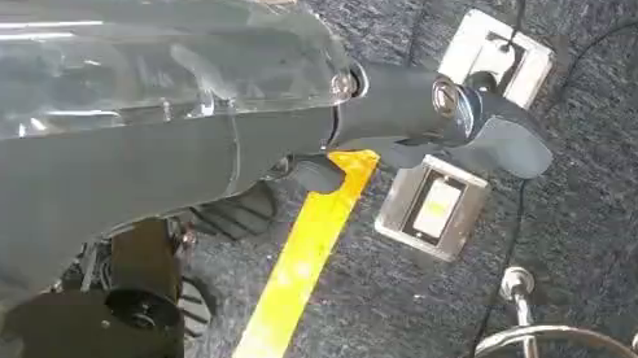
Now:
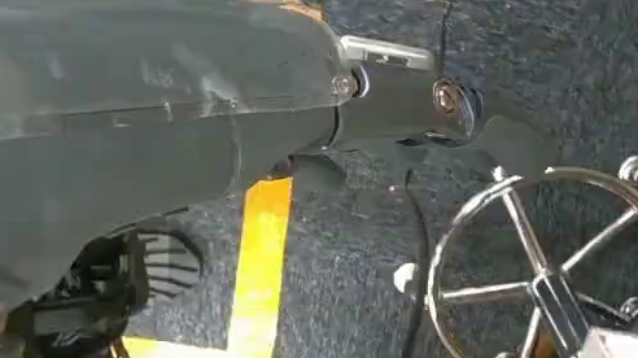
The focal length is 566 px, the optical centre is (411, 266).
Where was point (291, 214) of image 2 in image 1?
[313, 294]
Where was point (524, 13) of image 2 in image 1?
[585, 173]
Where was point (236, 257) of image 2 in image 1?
[247, 320]
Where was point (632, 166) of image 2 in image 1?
out of view
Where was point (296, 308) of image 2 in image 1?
out of view
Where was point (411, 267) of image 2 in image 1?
out of view
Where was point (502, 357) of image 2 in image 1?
out of view
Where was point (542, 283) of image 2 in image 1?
out of view
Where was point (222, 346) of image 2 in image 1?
out of view
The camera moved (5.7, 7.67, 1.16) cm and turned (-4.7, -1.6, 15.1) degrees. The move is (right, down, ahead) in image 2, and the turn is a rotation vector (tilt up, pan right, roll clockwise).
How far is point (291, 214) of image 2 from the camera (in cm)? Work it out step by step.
Same point in image 1: (313, 294)
Lens distortion: small
Corrected for the turn = (313, 294) rotated by (4.7, 1.6, -15.1) degrees = (334, 270)
Shift in y = 270 − 214 = 56 px
Pixels from centre = 270 − 266 = 4 px
Depth = (focal length × move down − pixels from centre × move ahead) ÷ shift = (566 × 7.67 − 4 × 1.16) ÷ 56 = (4341.22 − 4.64) ÷ 56 = 4336.58 ÷ 56 = 77.4 cm
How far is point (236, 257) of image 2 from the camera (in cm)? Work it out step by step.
Same point in image 1: (247, 320)
Lens distortion: small
Corrected for the turn = (247, 320) rotated by (4.7, 1.6, -15.1) degrees = (278, 312)
Shift in y = 312 − 257 = 55 px
Pixels from centre = 312 − 266 = 46 px
Depth = (focal length × move down − pixels from centre × move ahead) ÷ shift = (566 × 7.67 − 46 × 1.16) ÷ 55 = (4341.22 − 53.36) ÷ 55 = 4287.86 ÷ 55 = 78.0 cm
